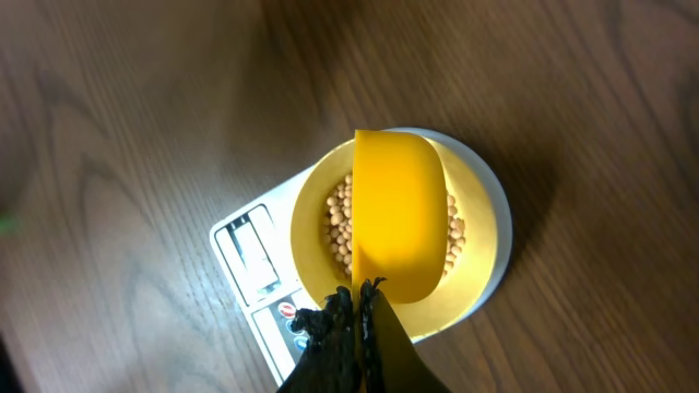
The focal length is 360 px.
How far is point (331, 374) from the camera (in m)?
0.062
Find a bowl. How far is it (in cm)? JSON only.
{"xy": [428, 316], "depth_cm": 20.8}
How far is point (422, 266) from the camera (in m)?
0.115
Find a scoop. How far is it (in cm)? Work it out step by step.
Position in the image: (399, 186)
Edge pixels: (399, 133), (399, 302)
Size in the image = 302 − 133 = 169 px
True size ≈ 5.8 cm
Distance from the camera = focal length × true size / size in the image = 360 × 5.8 / 169 = 12.4 cm
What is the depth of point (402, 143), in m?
0.123
